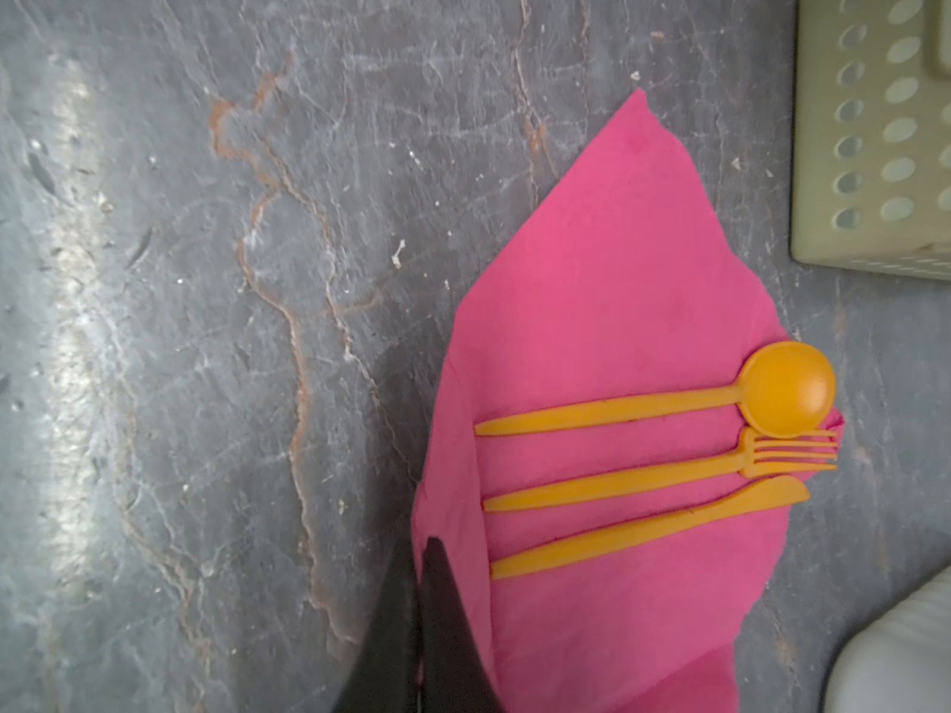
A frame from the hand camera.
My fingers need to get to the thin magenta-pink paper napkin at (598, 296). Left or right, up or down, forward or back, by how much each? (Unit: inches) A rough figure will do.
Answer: Right 3 inches; up 1 inch; forward 3 inches.
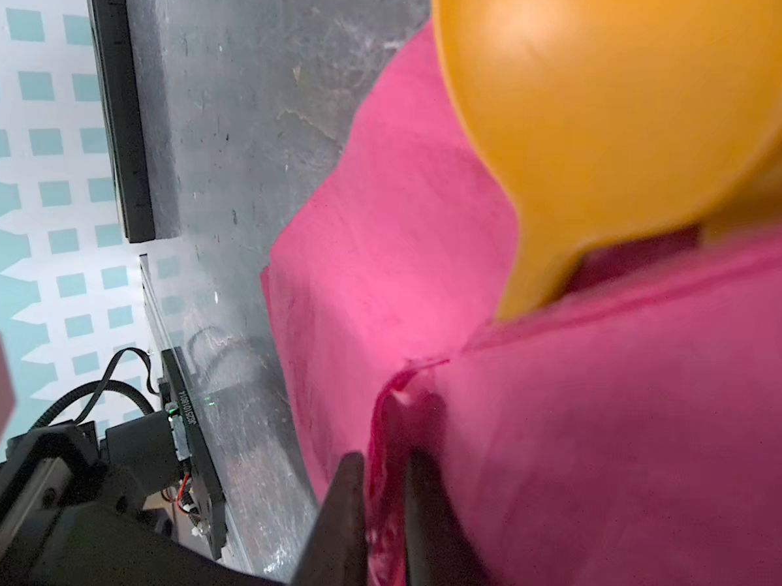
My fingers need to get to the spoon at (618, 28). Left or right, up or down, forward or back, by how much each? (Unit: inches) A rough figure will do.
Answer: Right 1 inch; up 3 inches; back 1 inch.
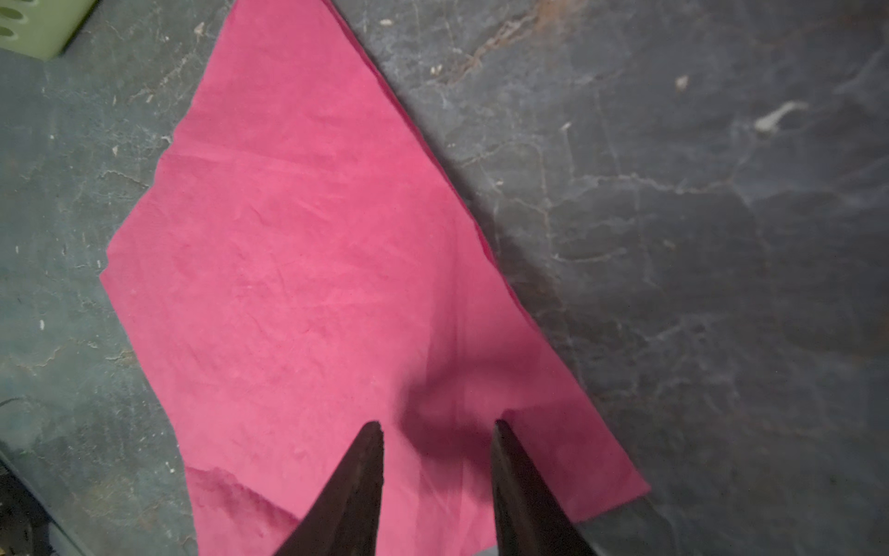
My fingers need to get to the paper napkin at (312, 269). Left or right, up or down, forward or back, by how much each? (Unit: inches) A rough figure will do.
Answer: Left 2 inches; up 1 inch; forward 2 inches.
